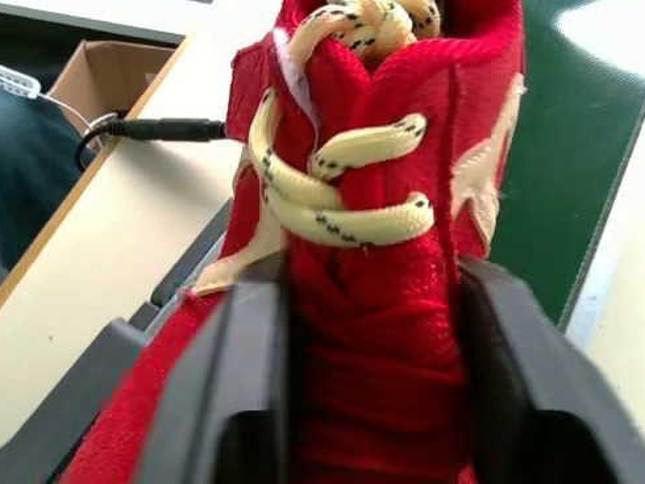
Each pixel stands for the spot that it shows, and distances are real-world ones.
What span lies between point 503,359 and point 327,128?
0.131 ft

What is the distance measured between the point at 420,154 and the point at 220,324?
36 mm

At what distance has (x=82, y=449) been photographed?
0.252 feet

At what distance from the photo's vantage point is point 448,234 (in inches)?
2.94

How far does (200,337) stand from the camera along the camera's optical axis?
0.226 feet

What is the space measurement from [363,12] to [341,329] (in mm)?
47

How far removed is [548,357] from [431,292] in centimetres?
1.7

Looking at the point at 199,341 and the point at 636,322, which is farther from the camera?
the point at 636,322

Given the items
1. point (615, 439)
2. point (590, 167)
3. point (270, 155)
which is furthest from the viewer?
point (590, 167)

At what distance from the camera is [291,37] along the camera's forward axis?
8.3 centimetres

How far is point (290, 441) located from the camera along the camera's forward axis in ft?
0.242

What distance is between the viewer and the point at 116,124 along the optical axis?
0.858 ft

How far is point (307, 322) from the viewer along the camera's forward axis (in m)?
0.076

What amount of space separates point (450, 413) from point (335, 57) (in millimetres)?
54

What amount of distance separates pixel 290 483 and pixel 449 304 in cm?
3.5

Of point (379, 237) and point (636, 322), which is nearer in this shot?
point (379, 237)

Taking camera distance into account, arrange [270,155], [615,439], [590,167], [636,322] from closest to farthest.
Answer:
1. [615,439]
2. [270,155]
3. [590,167]
4. [636,322]

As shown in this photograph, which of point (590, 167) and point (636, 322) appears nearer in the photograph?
point (590, 167)

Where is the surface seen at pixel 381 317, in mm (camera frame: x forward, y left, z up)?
(71, -8, -10)

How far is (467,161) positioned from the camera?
0.080 meters

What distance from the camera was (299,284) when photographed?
3.01 inches

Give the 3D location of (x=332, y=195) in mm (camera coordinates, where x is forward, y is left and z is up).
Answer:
(73, -1, 7)

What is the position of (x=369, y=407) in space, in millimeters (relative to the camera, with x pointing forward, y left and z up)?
(73, -7, -23)
